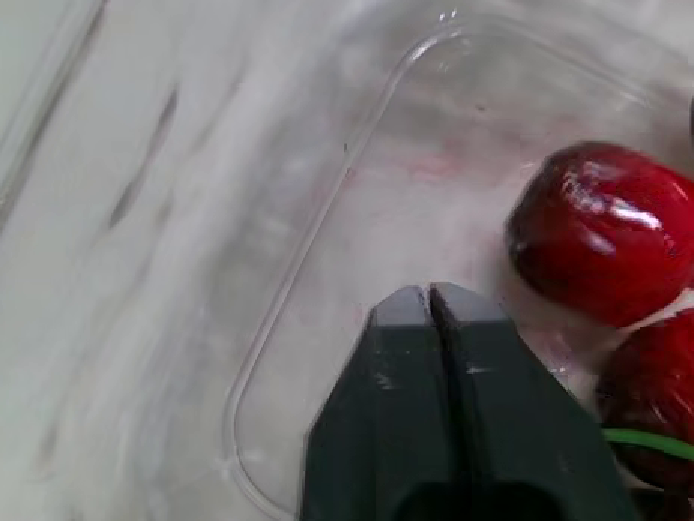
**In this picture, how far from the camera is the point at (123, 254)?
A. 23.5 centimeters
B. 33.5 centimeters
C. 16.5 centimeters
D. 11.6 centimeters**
D

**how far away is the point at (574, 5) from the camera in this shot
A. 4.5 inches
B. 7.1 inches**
A

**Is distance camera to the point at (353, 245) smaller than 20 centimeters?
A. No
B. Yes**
B

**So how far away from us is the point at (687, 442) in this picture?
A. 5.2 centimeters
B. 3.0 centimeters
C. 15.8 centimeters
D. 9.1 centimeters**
D

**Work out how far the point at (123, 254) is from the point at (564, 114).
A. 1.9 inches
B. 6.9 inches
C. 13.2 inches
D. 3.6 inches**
D

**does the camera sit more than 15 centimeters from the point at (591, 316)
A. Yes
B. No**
B

